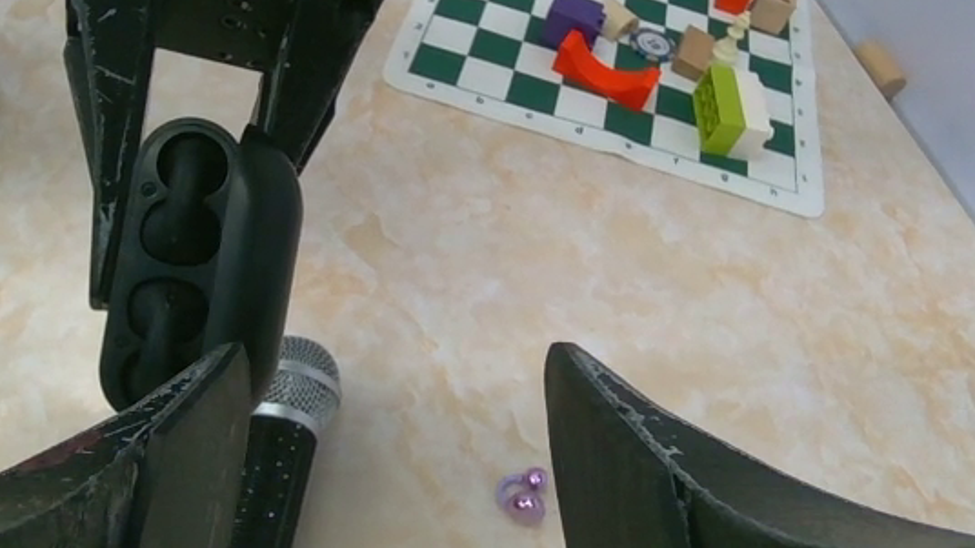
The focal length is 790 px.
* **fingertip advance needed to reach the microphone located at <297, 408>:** 0.101 metres
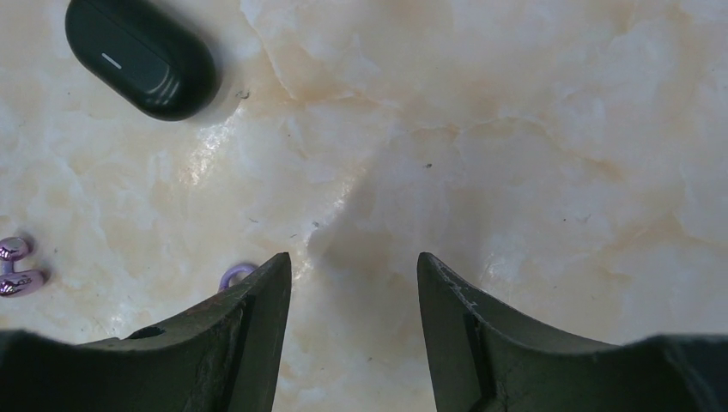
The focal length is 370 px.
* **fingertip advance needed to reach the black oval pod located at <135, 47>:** 0.062 metres
